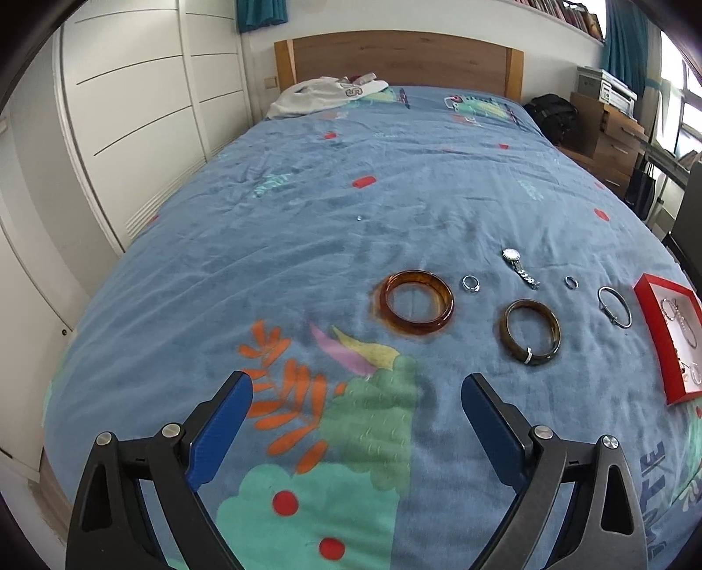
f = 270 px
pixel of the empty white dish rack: Not in this picture.
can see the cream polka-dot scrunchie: False.
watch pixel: 520,268
